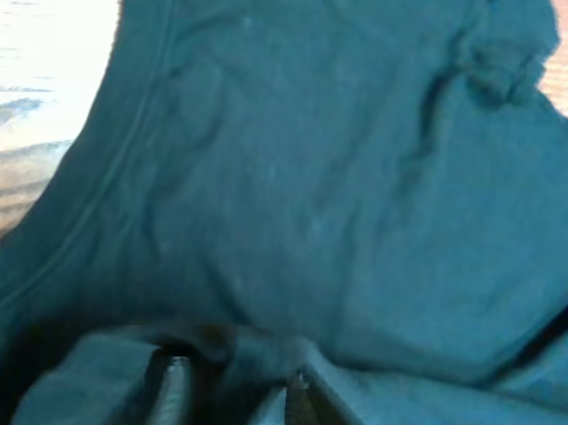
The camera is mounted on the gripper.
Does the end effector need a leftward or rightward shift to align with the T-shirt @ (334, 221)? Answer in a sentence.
In this image, the T-shirt @ (334, 221) sits on the gripper's right.
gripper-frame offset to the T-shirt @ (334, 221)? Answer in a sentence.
You'd move 2.1 in to the right, 1.4 in down and 5.9 in forward.
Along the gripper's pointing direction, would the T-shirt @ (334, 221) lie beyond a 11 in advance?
no
